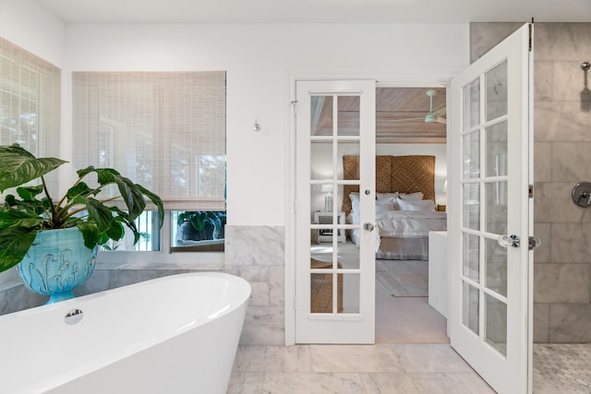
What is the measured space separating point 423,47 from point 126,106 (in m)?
2.31

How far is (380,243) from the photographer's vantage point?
197 inches

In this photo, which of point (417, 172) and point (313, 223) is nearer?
point (313, 223)

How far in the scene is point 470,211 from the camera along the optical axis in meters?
2.04

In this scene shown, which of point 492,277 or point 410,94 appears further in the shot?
point 410,94

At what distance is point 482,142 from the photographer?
6.24 feet

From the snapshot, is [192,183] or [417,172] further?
[417,172]

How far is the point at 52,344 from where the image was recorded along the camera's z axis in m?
1.48

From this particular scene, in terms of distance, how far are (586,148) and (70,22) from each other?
402cm

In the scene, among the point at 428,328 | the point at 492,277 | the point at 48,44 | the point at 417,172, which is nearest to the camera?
the point at 492,277

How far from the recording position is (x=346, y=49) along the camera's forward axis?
7.45ft

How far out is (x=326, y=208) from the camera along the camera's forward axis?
231 centimetres

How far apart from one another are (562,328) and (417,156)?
5.19m

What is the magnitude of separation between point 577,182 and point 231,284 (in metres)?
2.65

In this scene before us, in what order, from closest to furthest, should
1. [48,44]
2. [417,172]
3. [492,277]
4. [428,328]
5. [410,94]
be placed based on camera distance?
[492,277] < [48,44] < [428,328] < [410,94] < [417,172]

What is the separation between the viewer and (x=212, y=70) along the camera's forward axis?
2295mm

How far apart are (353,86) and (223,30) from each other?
107 centimetres

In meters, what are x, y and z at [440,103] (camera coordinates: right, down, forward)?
(2.11, -1.35, 4.37)

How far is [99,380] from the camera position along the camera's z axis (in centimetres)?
96

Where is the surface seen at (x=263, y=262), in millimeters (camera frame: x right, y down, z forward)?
(-241, 496, 2281)

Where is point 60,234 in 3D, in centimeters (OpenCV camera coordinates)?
(-127, 20, 163)

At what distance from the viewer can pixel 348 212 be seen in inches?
91.5

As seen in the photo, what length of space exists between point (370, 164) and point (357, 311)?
3.66ft
